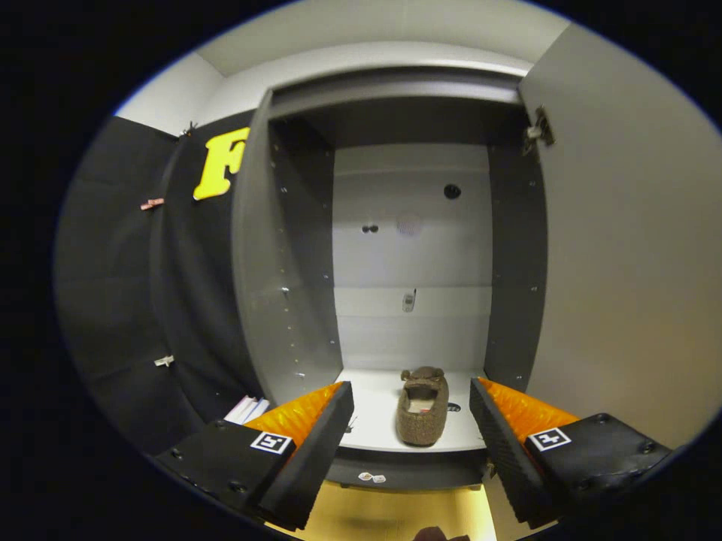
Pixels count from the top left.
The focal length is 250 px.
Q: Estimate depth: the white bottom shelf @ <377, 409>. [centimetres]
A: 38.0 cm
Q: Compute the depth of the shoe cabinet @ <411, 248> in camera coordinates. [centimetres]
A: 49.5 cm
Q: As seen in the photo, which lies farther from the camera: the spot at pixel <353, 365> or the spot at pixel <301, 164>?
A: the spot at pixel <353, 365>
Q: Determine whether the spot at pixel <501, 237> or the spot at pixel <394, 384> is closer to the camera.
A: the spot at pixel <501, 237>
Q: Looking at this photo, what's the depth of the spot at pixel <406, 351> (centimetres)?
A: 51.9 cm
